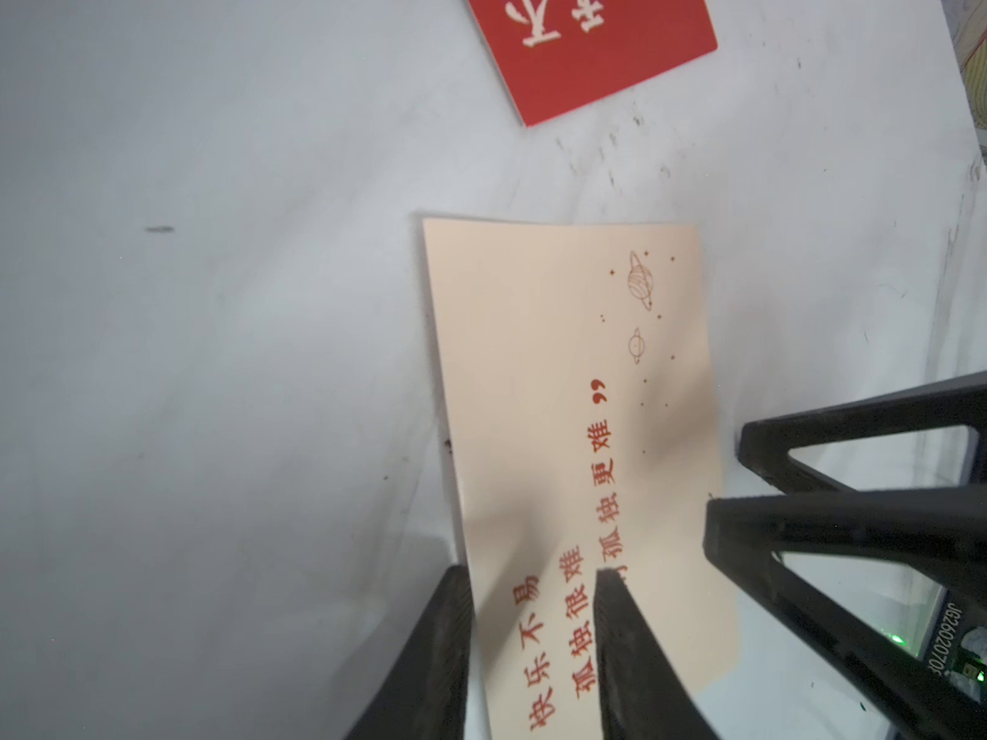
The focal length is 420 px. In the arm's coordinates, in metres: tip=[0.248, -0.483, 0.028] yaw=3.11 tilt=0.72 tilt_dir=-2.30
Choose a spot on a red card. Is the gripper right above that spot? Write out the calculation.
Red card: pixel (572, 50)
Spot straight below the gripper: (516, 570)
Error right in the picture ≈ 0.015 m
Error up in the picture ≈ 0.135 m
Picture right, in the arm's axes = (cos(yaw), sin(yaw)) = (cos(3.11), sin(3.11)) = (-1.000, 0.032)
Picture up, in the arm's axes = (-sin(yaw), cos(yaw)) = (-0.032, -1.000)
Move = error right × picture right + error up × picture up = 0.015 × (-1.000, 0.032) + 0.135 × (-0.032, -1.000) = (-0.019, -0.135) m
Target = tip + move = (0.248, -0.483) + (-0.019, -0.135) = (0.229, -0.618) m
Distance to move = √((-0.019)² + (-0.135)²) = 0.136 m
Lined up (within 0.02 m)? 0.136 ≥ 0.02, so no
